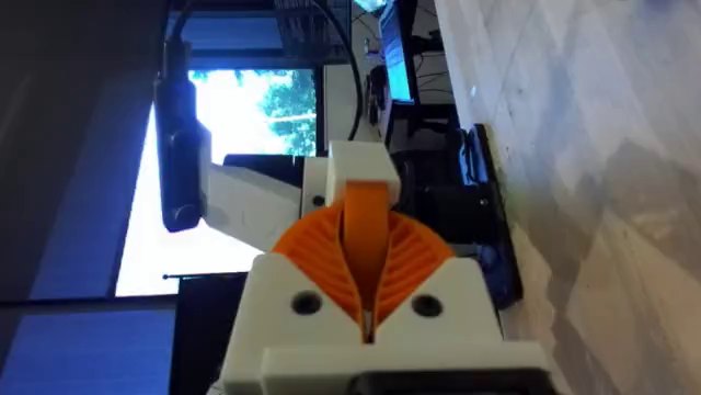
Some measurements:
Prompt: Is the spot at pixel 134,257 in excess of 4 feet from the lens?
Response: yes

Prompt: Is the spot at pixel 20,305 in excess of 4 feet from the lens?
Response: yes

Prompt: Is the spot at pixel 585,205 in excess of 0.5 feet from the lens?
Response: yes

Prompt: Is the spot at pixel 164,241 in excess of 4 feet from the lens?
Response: yes

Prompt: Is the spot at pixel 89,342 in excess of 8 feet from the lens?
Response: no

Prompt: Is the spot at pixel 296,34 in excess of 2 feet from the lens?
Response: yes

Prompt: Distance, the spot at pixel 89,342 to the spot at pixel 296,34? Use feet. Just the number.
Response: 5.6

